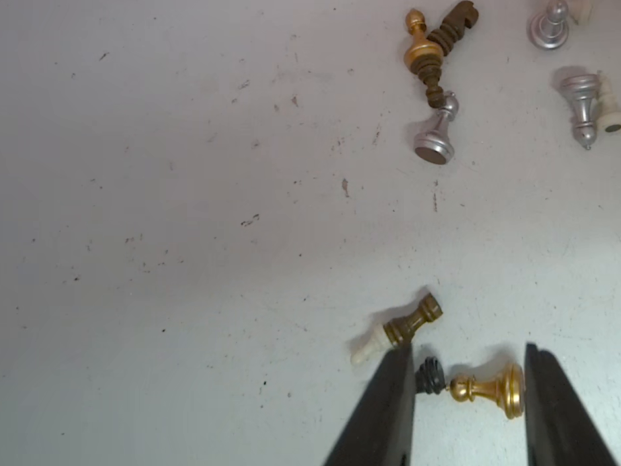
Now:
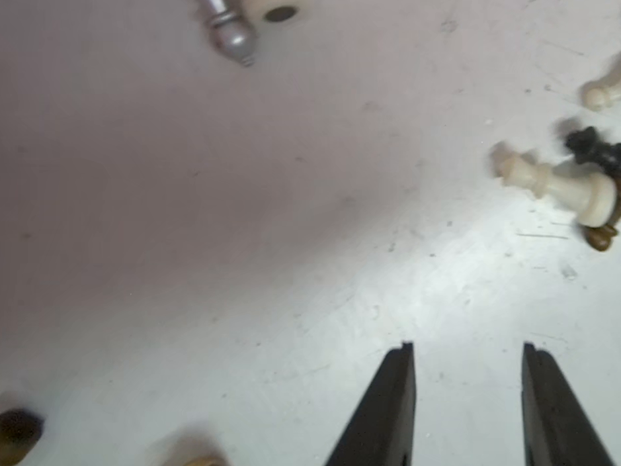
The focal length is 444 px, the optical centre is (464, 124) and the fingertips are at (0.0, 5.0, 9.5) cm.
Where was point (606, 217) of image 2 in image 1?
out of view
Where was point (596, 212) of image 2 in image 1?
out of view
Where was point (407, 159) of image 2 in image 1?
out of view
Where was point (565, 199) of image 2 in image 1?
out of view
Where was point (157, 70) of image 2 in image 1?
[543, 141]
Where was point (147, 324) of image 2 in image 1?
[502, 272]
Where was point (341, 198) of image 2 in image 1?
[618, 237]
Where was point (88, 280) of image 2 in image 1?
[482, 237]
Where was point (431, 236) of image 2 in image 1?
out of view
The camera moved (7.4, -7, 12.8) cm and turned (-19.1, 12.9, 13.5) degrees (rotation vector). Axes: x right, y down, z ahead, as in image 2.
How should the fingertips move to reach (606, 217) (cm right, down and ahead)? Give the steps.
Match in image 1: out of view, so can't triangulate
Depth by eye ≈ 15.8 cm
Right of the camera ≈ 5.0 cm
Down from the camera ≈ 3.1 cm
From the fingertips = (right, down, depth) - fingertips = (5.0, 3.1, 15.8) - (0.0, 5.0, 9.5) = (5.0, -1.9, 6.3) cm
If I closed now, would that point be between the fingertips? no
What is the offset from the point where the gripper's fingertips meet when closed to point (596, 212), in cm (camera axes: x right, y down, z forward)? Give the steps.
Match in image 1: out of view, so can't triangulate
Depth by eye ≈ 15.7 cm
Right of the camera ≈ 4.7 cm
Down from the camera ≈ 2.9 cm
From the fingertips = (right, down, depth) - fingertips = (4.7, 2.9, 15.7) - (0.0, 5.0, 9.5) = (4.7, -2.1, 6.2) cm
If I closed now, would that point be between the fingertips? no
